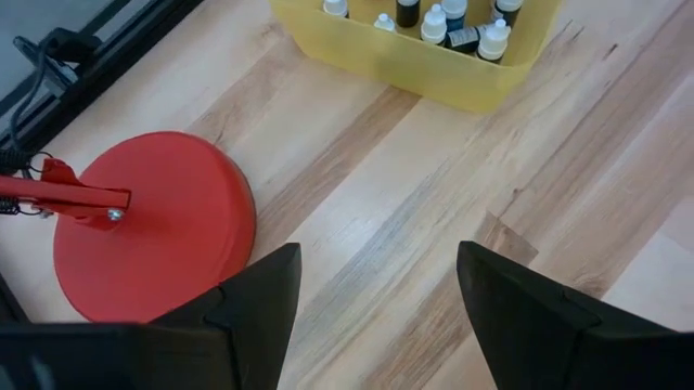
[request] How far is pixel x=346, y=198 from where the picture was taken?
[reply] 25.5 centimeters
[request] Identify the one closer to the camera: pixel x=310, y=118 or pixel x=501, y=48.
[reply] pixel x=501, y=48
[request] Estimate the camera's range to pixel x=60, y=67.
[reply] 29.8 centimeters
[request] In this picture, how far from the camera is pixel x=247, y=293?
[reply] 7.2 centimeters
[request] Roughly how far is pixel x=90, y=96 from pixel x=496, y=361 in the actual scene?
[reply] 37.3 centimeters
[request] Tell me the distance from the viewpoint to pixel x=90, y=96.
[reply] 31.0 centimeters
